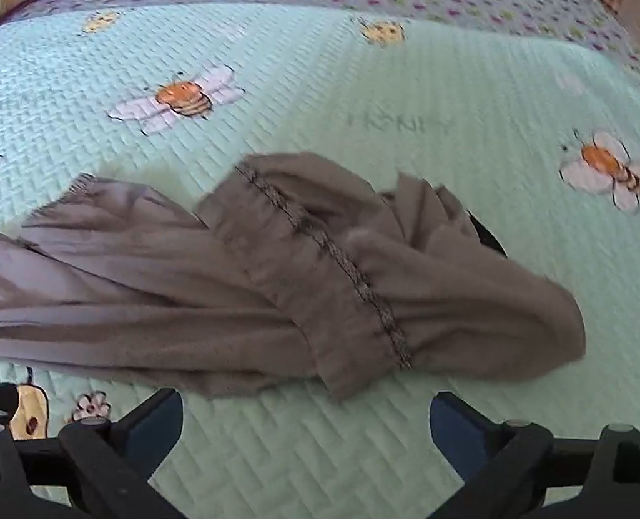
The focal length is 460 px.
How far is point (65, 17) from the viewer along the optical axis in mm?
865

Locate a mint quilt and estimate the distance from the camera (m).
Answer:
(433, 98), 0.598 m

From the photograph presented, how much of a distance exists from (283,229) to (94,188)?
0.798ft

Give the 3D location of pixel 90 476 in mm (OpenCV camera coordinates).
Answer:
(-39, 37, 67)

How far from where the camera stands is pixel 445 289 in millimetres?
263

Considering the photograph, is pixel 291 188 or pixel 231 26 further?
pixel 231 26

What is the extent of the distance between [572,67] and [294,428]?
0.791m

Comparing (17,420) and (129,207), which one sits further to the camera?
(129,207)

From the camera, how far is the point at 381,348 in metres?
0.288

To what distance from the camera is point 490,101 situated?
1.990ft

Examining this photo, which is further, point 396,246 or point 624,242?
point 624,242

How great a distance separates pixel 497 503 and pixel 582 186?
1.742ft

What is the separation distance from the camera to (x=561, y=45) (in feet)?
2.524

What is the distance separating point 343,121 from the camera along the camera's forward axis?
54.9cm

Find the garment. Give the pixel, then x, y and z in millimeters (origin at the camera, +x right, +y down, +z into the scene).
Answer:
(245,286), at (-53, 19, 329)

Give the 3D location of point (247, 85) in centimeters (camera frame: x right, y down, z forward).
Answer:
(-9.9, -24.3, 61.1)

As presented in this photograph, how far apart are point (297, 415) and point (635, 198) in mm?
487

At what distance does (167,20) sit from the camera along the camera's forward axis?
79.6 centimetres

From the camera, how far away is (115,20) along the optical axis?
817 millimetres
